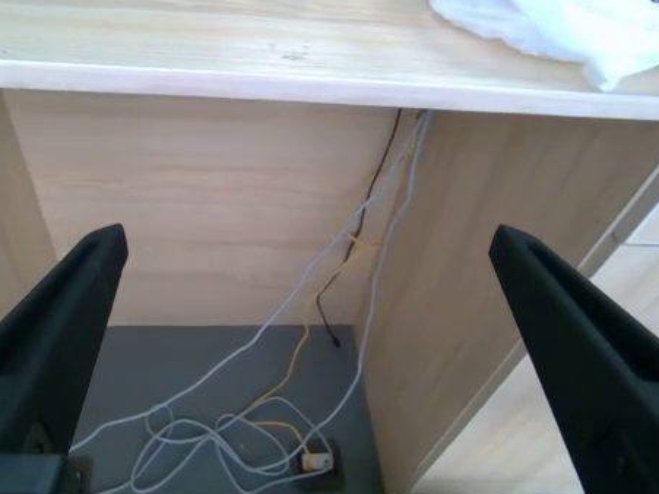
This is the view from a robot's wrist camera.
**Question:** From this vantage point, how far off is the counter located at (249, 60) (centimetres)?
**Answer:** 32.0

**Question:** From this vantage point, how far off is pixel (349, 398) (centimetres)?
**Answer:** 124.0

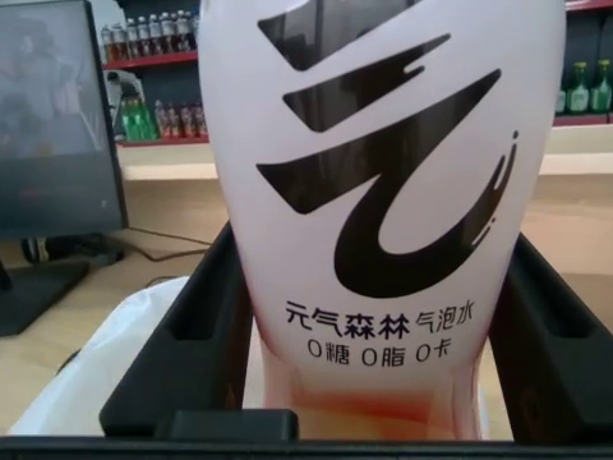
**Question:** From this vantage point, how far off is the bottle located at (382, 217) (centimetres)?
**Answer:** 6.6

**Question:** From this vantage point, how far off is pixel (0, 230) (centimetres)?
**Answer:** 57.6

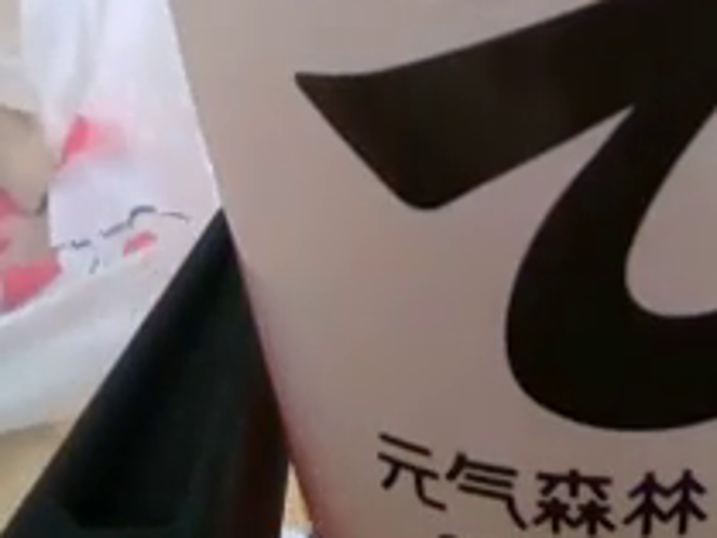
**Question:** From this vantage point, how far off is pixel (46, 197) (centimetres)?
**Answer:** 35.6

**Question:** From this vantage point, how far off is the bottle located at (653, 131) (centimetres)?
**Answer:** 6.3

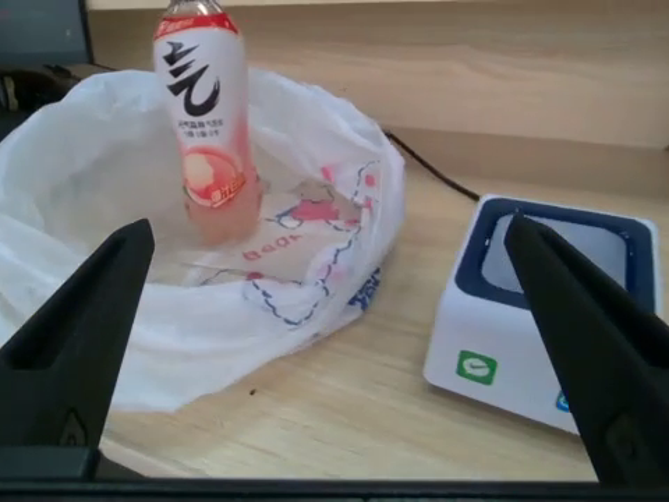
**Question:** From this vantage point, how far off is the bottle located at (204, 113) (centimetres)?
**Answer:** 32.8

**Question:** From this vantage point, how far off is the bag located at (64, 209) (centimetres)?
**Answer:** 34.1

